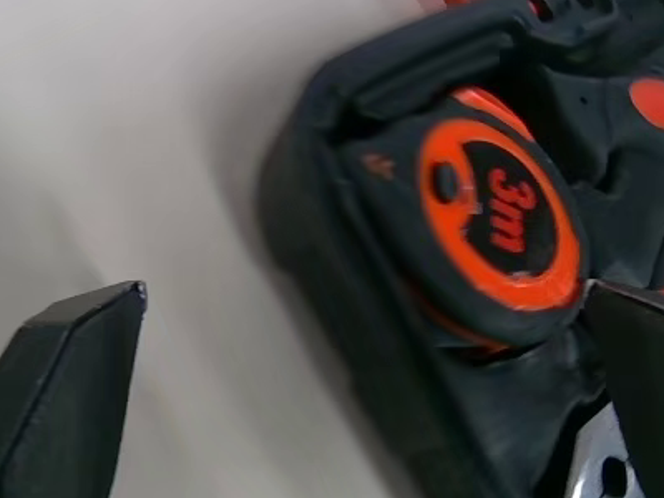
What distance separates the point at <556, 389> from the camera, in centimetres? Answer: Around 13.5 centimetres.
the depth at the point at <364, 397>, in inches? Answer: Around 5.5 inches.
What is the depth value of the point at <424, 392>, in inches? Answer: Around 4.8 inches.
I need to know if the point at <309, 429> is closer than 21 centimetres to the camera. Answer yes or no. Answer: Yes.
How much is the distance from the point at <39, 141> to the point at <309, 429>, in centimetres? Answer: Around 7.7 centimetres.
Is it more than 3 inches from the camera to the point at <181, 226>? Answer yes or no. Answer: Yes.
